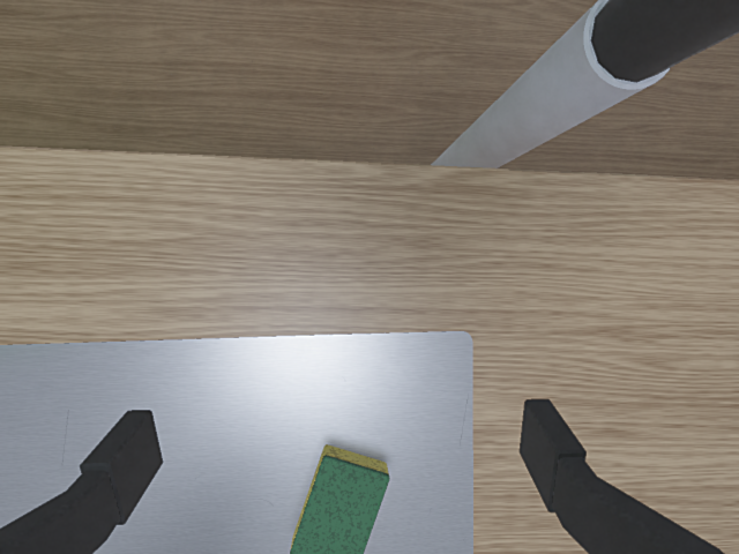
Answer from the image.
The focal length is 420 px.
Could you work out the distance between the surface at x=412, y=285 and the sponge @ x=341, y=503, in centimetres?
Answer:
That's roughly 20.5 cm.
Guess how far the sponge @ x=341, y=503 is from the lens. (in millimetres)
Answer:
It's roughly 374 mm from the lens.
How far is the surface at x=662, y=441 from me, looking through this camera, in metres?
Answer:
It's about 0.421 m away.
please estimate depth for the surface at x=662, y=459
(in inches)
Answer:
16.6 in, roughly.
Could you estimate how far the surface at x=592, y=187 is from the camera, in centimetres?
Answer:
Roughly 40.1 cm from the viewpoint.
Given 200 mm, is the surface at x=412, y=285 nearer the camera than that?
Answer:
No
